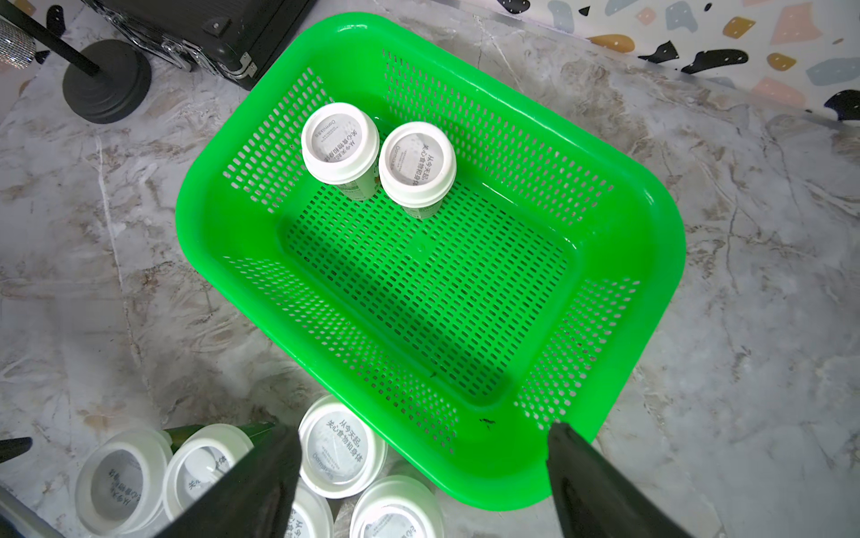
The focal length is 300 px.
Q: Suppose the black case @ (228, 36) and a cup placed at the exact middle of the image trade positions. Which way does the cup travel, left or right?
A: left
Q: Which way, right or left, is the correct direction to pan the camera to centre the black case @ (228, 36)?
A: left
